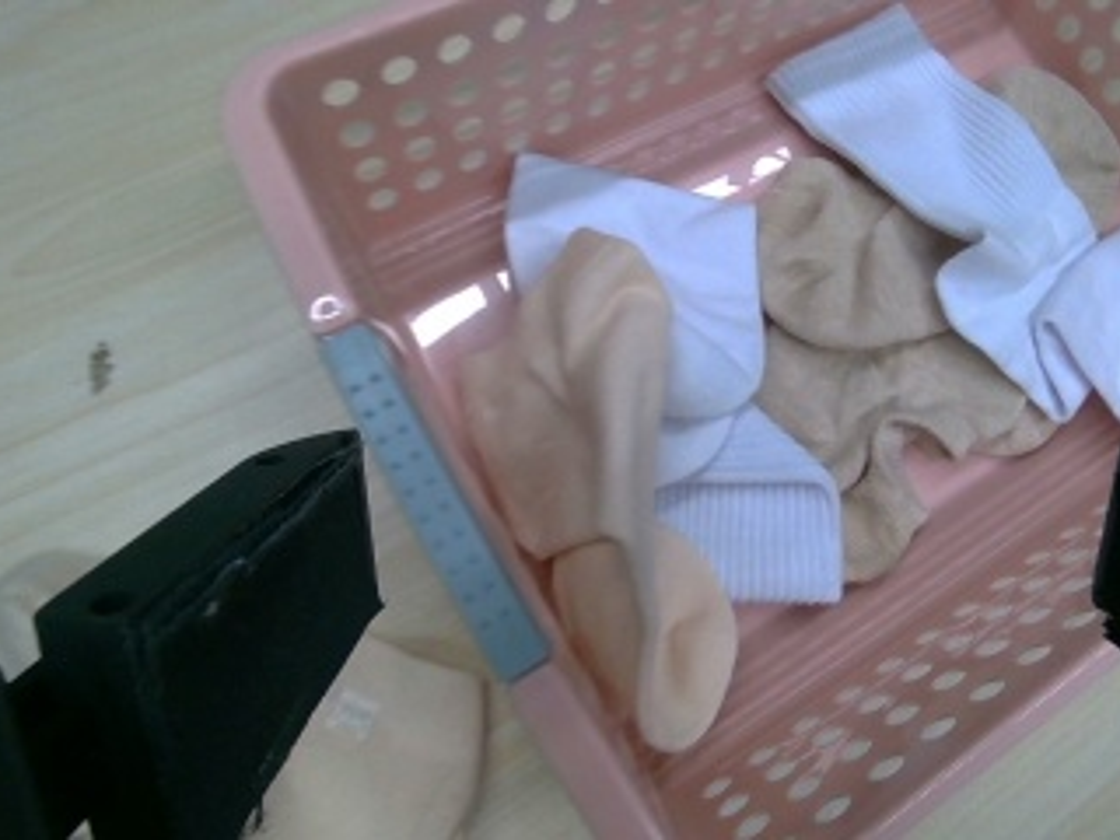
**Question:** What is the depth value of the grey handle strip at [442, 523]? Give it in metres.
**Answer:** Its depth is about 0.151m.

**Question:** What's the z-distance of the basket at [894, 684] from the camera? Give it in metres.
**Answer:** Somewhere near 0.207m.

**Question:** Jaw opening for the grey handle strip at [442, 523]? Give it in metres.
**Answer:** Around 0.011m across.

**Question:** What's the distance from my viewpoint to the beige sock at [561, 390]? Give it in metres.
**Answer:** Roughly 0.205m.

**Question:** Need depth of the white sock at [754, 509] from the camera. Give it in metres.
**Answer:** Roughly 0.231m.

